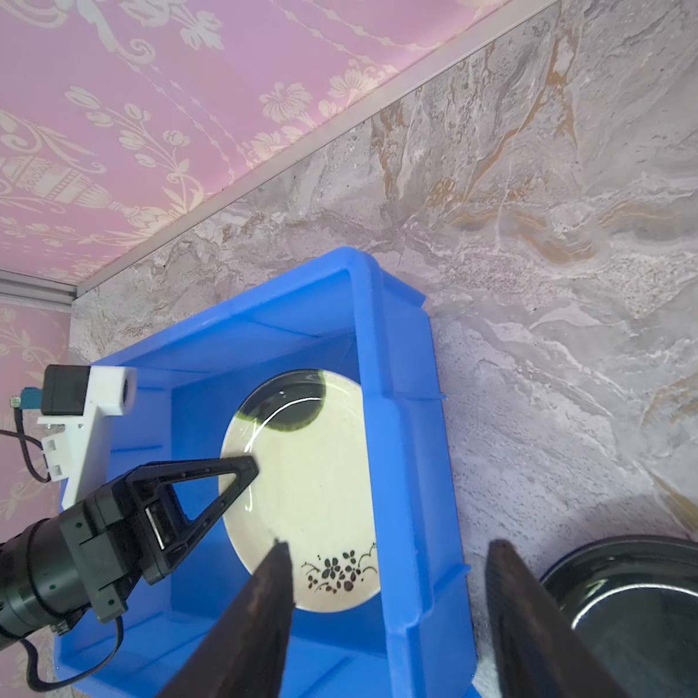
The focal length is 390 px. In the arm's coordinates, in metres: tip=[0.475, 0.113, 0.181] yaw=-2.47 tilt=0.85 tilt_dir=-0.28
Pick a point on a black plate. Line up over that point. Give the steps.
Black plate: at (684, 619)
Where the gripper would land: (540, 485)
Error right in the image ~ 0.062 m
Error up in the image ~ -0.051 m
Image right, in the arm's axes = (cos(yaw), sin(yaw)) = (cos(-2.47), sin(-2.47)) = (-0.783, -0.622)
Image up, in the arm's axes = (-sin(yaw), cos(yaw)) = (0.622, -0.783)
Move = error right * image right + error up * image up = 0.062 * (-0.783, -0.622) + (-0.051) * (0.622, -0.783) = (-0.080, 0.001) m
Goal = tip + move = (0.475, 0.113) + (-0.080, 0.001) = (0.395, 0.114) m
Distance to move = sqrt((-0.080)**2 + 0.001**2) = 0.080 m
Lined up already (within 0.02 m)? 0.080 >= 0.02, so no
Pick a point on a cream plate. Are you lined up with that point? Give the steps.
Cream plate: at (297, 425)
Where the gripper would land: (540, 485)
Error right in the image ~ -0.159 m
Error up in the image ~ 0.031 m
Image right, in the arm's axes = (cos(yaw), sin(yaw)) = (cos(-2.47), sin(-2.47)) = (-0.783, -0.622)
Image up, in the arm's axes = (-sin(yaw), cos(yaw)) = (0.622, -0.783)
Move = error right * image right + error up * image up = -0.159 * (-0.783, -0.622) + 0.031 * (0.622, -0.783) = (0.144, 0.075) m
Goal = tip + move = (0.475, 0.113) + (0.144, 0.075) = (0.619, 0.188) m
Distance to move = sqrt(0.144**2 + 0.075**2) = 0.162 m
Lined up (within 0.02 m)? 0.162 >= 0.02, so no
